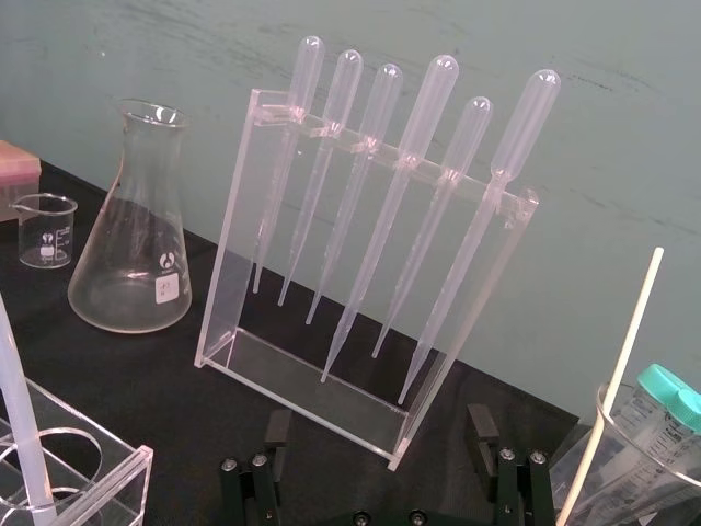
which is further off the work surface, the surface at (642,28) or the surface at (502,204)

the surface at (642,28)

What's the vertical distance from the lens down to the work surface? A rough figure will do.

22cm

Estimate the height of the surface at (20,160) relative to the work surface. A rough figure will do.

6cm

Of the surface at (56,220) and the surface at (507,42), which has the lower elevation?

the surface at (56,220)

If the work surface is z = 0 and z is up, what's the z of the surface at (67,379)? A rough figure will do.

0cm

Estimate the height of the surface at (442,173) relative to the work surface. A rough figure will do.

18cm

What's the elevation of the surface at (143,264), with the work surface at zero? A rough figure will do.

6cm

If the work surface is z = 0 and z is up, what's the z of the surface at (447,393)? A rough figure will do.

0cm

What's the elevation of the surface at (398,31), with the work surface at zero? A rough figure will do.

26cm

